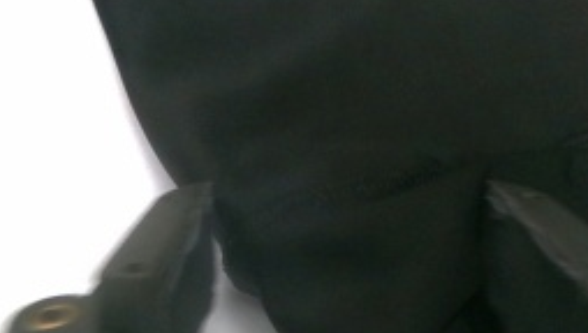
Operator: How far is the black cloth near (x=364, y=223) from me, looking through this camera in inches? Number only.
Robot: 5.4
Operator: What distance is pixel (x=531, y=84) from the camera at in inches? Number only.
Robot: 7.0
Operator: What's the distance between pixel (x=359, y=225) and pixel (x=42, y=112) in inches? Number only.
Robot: 3.8
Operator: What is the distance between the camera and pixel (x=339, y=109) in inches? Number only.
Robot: 6.7
